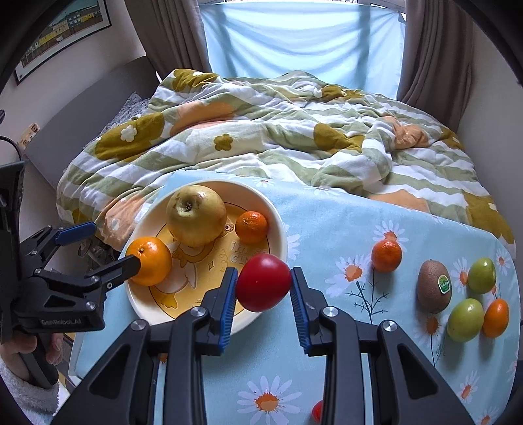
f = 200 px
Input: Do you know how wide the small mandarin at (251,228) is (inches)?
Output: 1.5 in.
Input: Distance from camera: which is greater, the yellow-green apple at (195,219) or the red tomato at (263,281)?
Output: The yellow-green apple.
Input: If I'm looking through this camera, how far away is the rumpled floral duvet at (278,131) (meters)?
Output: 0.614 m.
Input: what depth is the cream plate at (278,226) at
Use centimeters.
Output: 21.0 cm.
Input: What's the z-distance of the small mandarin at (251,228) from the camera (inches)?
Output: 8.4 in.
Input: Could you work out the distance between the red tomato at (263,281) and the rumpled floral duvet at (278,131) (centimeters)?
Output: 61.4 cm.
